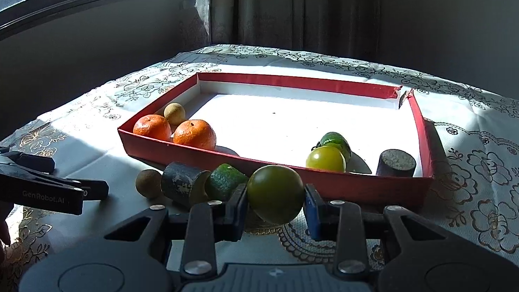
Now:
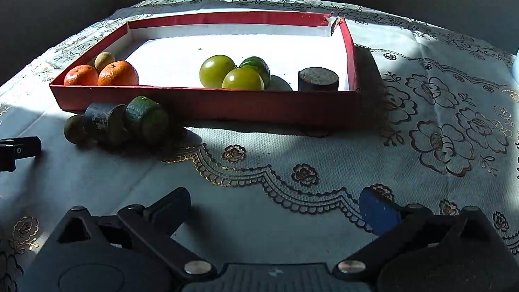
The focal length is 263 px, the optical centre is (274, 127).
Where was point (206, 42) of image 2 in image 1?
[277, 104]
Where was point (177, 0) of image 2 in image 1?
[241, 51]
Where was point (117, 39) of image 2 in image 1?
[186, 89]
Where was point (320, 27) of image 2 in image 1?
[389, 99]
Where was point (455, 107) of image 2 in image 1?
[509, 183]
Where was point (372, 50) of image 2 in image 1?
[436, 124]
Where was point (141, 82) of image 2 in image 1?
[217, 144]
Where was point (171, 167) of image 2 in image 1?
[255, 239]
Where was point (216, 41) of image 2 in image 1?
[287, 105]
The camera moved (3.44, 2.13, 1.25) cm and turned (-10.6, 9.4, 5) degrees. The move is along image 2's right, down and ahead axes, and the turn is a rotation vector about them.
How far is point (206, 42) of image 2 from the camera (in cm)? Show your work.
Match in image 1: (277, 104)
Lens distortion: too large to triangulate
Depth: about 32.9 cm
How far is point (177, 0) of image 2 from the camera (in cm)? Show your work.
Match in image 1: (241, 51)
Lens distortion: too large to triangulate
Depth: about 55.8 cm
